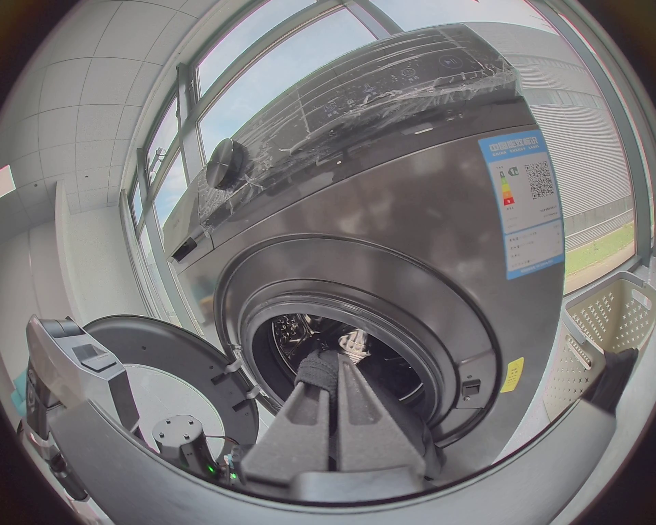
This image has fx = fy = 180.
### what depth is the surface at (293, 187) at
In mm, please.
Its depth is about 149 millimetres.

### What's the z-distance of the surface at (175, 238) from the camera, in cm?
It's roughly 26.3 centimetres from the lens.

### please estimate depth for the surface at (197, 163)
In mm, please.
1057 millimetres from the camera.

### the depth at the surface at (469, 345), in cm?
Somewhere near 13.4 centimetres.

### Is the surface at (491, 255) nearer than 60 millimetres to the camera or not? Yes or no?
No.

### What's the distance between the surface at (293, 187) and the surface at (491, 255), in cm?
My estimate is 17.2 centimetres.

